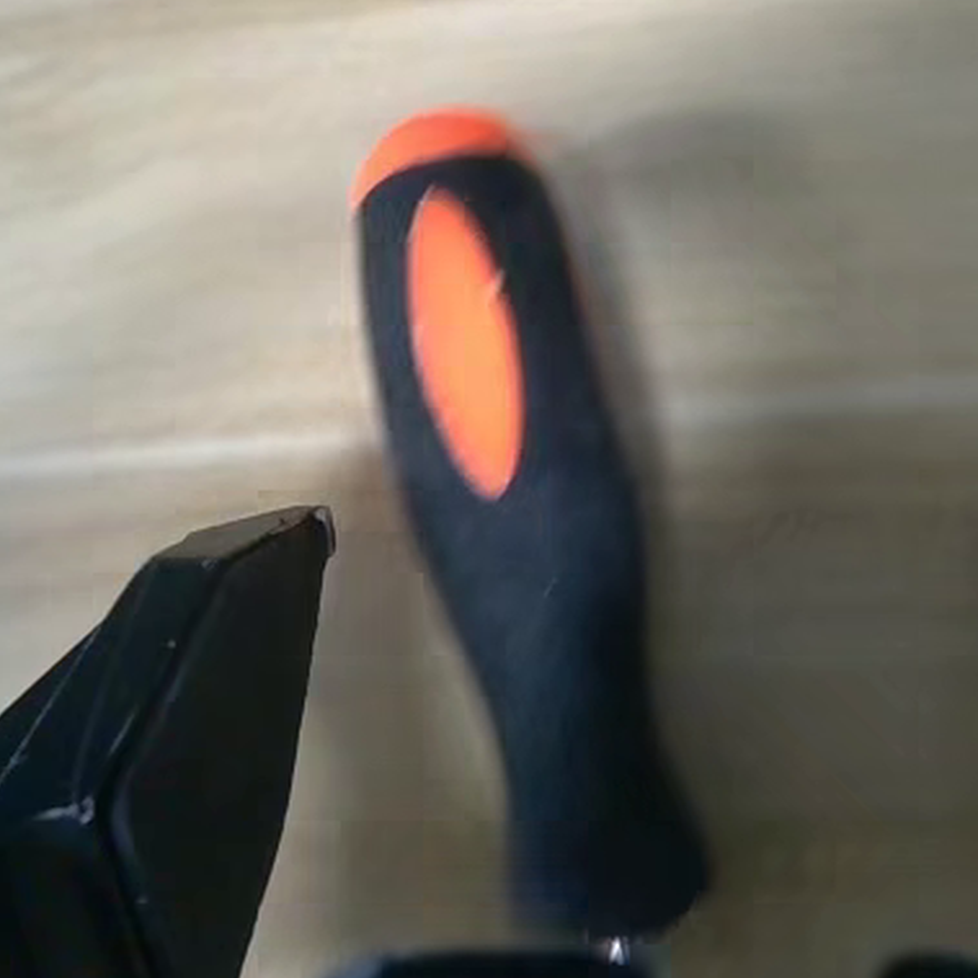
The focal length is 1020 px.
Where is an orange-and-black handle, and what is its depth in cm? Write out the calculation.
Pixel: (517, 481)
Edge pixels: (415, 120), (642, 932)
Size in pixels = √((642 - 415)² + (932 - 120)²) = 843 px
Physical size ≈ 8.4 cm
Distance from the camera = focal length × physical size / size in pixels = 1020 × 8.4 / 843 = 10.2 cm
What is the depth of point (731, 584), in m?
0.108
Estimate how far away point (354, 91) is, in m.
0.138
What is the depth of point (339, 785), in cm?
10.4
